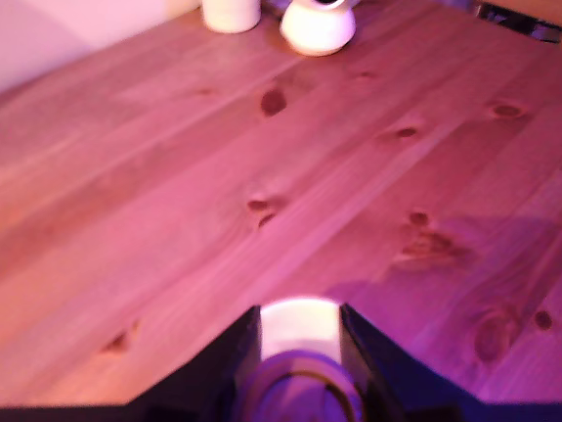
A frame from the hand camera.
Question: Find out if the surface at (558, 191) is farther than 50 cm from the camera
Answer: Nope

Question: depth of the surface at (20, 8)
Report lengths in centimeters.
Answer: 46.9 cm

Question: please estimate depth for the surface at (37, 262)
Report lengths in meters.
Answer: 0.324 m

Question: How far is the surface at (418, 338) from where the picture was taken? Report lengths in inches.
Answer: 11.4 in

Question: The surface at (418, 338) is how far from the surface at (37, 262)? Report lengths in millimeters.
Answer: 273 mm

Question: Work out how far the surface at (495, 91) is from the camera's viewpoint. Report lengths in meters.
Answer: 0.456 m

